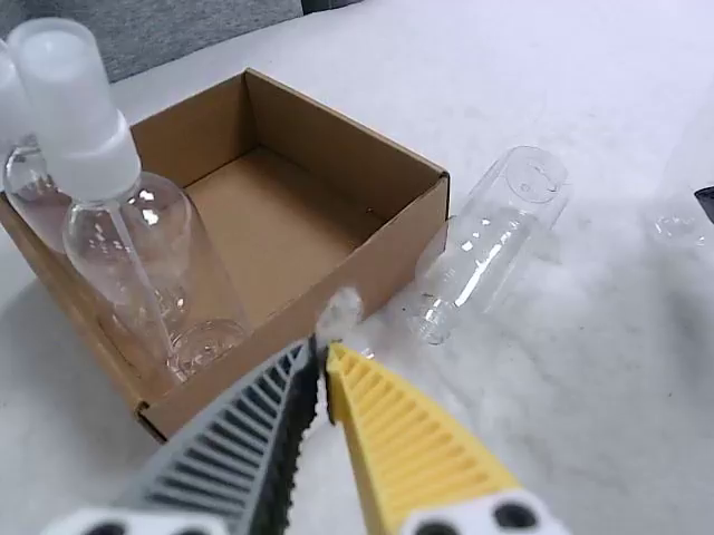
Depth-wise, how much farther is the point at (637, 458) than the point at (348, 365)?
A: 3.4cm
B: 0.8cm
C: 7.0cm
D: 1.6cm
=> C
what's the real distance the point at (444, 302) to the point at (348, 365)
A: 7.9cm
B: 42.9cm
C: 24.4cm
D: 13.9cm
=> D
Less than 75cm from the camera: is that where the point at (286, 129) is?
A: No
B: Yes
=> B
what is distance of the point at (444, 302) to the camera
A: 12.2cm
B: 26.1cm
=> B
